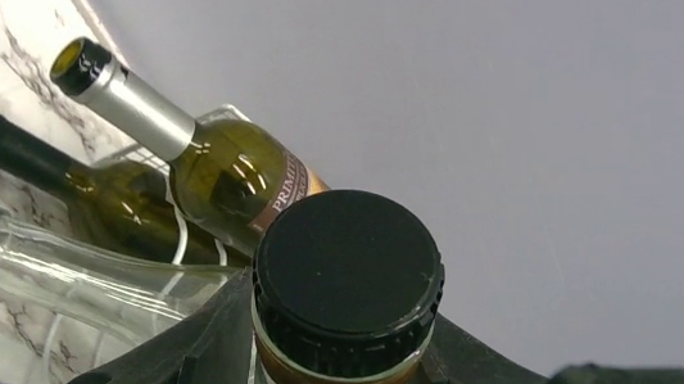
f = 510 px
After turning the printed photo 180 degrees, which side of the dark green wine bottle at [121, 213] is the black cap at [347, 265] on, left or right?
left
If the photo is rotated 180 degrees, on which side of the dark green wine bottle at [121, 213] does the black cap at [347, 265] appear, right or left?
left
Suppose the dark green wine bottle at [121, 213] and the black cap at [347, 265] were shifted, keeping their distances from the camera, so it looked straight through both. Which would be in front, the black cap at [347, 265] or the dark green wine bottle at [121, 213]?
the black cap
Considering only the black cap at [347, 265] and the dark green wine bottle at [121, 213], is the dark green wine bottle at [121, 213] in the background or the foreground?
the background
